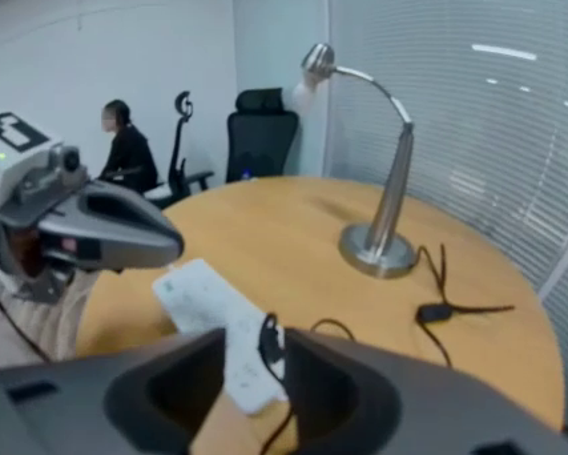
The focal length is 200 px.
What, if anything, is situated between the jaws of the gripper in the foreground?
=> A black cable with a small plug-like end is situated between the jaws.
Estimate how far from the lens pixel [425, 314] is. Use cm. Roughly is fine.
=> 26
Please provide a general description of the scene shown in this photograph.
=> The photograph shows a room containing a light wooden table, on which stand a silver desk lamp, a flat white object and black cables. A person in dark clothing is seated in the background near office chairs, and horizontal blinds are visible on the right. Parts of robotic equipment appear at the left and along the bottom of the view.
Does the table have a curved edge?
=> Yes, the table has a curved edge.
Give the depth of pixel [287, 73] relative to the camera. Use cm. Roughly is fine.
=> 109
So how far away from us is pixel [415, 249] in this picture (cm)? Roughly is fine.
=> 43
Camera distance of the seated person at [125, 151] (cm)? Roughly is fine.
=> 105
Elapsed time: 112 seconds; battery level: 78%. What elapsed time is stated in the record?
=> The stated elapsed time is 112 seconds.
